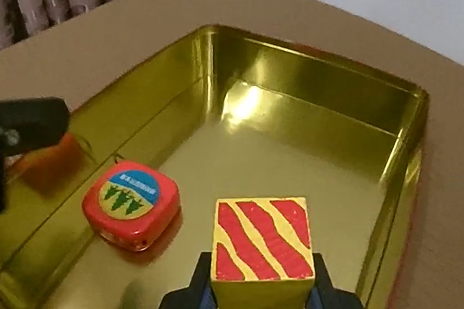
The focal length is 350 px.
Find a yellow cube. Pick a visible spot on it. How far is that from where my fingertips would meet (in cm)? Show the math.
Where the fingertips would meet: at (263, 255), depth ≈ 12.9 cm
Yellow cube: at (263, 248), depth ≈ 10.1 cm
Ahead = object depth − fingertip depth = 10.1 − 12.9 = -2.8 cm
Right of the fingertips ≈ 0.0 cm
Down from the fingertips ≈ -1.0 cm
Total distance = √(ahead² + right² + down²) = √((-2.8)² + 0.0² + (-1.0)²) = 3.0 cm
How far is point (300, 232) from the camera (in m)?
0.10
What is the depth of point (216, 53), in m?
0.27
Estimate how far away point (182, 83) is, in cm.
25.9
